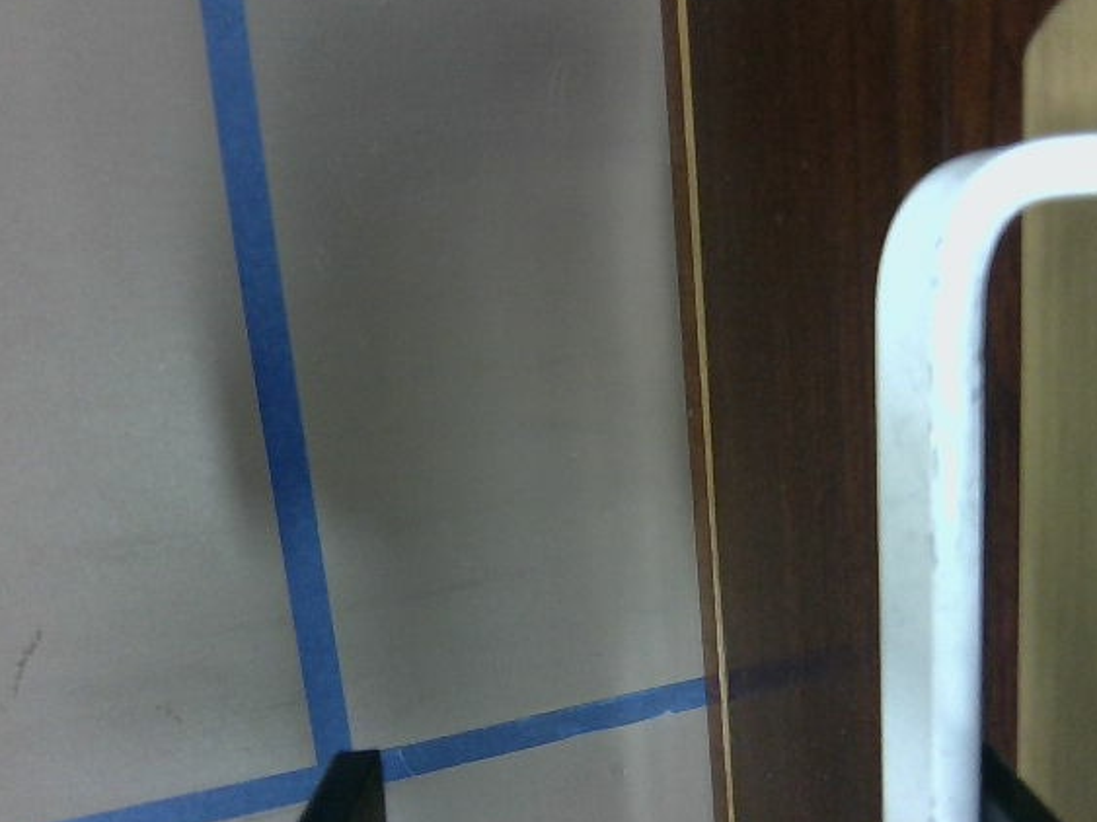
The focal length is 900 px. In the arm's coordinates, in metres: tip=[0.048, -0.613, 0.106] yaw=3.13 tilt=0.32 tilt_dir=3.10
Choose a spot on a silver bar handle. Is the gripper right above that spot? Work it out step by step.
Silver bar handle: pixel (938, 517)
Spot straight below the gripper: (506, 592)
Error right in the picture ≈ 0.022 m
Error up in the picture ≈ 0.051 m
Picture right, in the arm's axes = (cos(yaw), sin(yaw)) = (cos(3.13), sin(3.13)) = (-1.000, 0.012)
Picture up, in the arm's axes = (-sin(yaw), cos(yaw)) = (-0.012, -1.000)
Move = error right × picture right + error up × picture up = 0.022 × (-1.000, 0.012) + 0.051 × (-0.012, -1.000) = (-0.023, -0.051) m
Goal = tip + move = (0.048, -0.613) + (-0.023, -0.051) = (0.025, -0.664) m
Distance to move = √((-0.023)² + (-0.051)²) = 0.056 m
Lined up (within 0.02 m)? 0.056 ≥ 0.02, so no
